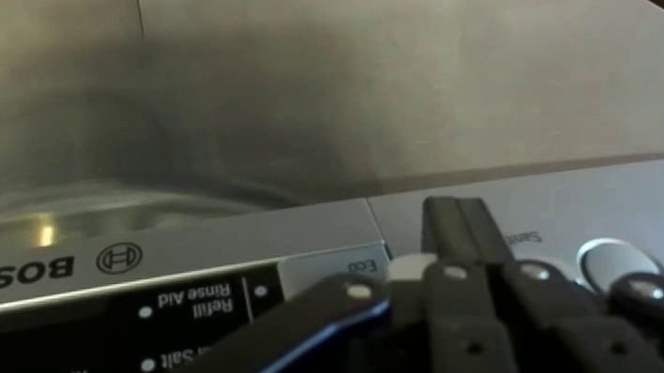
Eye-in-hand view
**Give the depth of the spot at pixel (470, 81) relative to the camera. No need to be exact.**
12 inches

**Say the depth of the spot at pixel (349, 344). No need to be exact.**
4 inches

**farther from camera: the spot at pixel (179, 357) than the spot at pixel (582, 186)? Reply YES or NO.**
NO

